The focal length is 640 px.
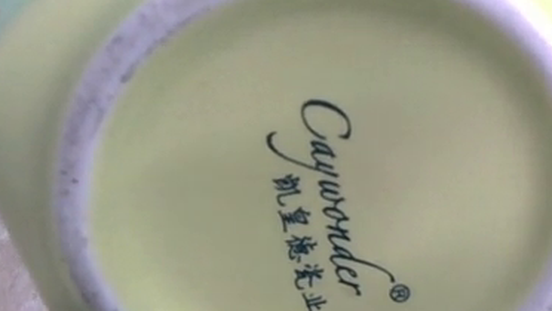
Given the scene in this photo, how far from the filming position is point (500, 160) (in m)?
0.065

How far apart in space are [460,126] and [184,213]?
0.031 meters

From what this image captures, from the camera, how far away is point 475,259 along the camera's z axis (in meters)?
0.069

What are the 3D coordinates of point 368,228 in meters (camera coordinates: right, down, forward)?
(0.010, 0.008, 0.070)

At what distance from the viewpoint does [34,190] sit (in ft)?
0.236

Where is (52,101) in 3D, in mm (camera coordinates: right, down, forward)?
(-21, -5, 69)

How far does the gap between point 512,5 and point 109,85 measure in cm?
3.9

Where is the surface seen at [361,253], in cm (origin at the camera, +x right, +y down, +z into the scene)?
(1.0, 1.1, 7.1)

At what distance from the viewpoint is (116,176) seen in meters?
0.070

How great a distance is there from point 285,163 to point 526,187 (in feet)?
0.086

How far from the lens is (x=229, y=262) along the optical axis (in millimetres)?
73

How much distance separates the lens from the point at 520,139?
0.064m

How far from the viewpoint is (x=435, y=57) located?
6.1cm

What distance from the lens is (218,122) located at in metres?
0.068

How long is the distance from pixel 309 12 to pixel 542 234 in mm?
35

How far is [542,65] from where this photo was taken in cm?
6.0

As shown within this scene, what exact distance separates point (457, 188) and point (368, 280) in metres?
0.015
